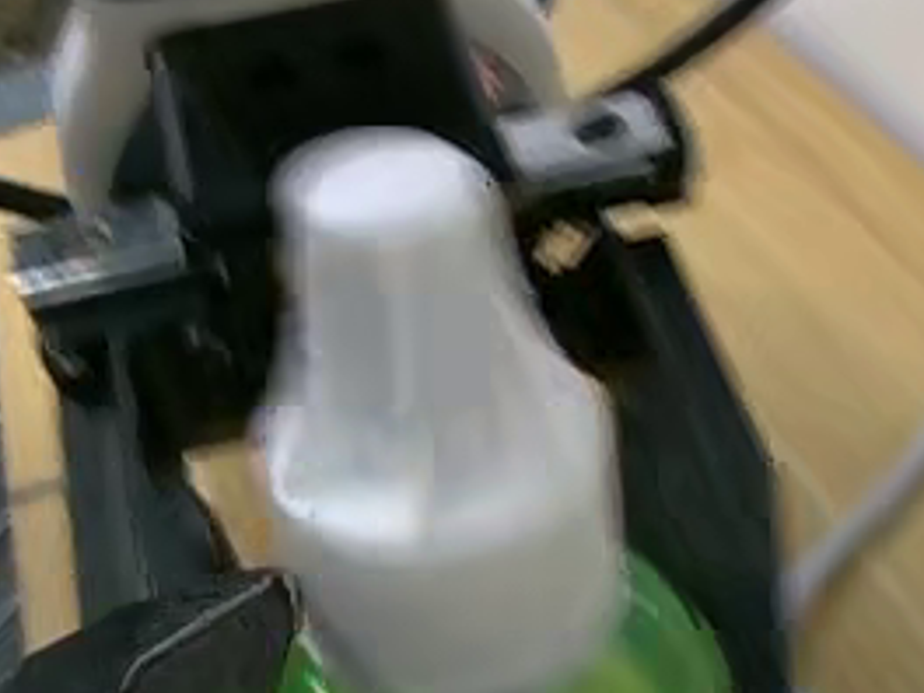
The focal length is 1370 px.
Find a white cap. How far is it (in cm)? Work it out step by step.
Pixel: (435, 446)
Opposite edges: (267, 439), (606, 411)
Size in pixels = sqrt((606 - 267)**2 + (439 - 411)**2) = 340 px
Real size ~ 2.8 cm
Distance from the camera = focal length * real size / size in pixels = 1370 * 2.8 / 340 = 11.3 cm
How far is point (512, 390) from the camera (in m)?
0.11
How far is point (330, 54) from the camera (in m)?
0.15
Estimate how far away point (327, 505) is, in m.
0.11
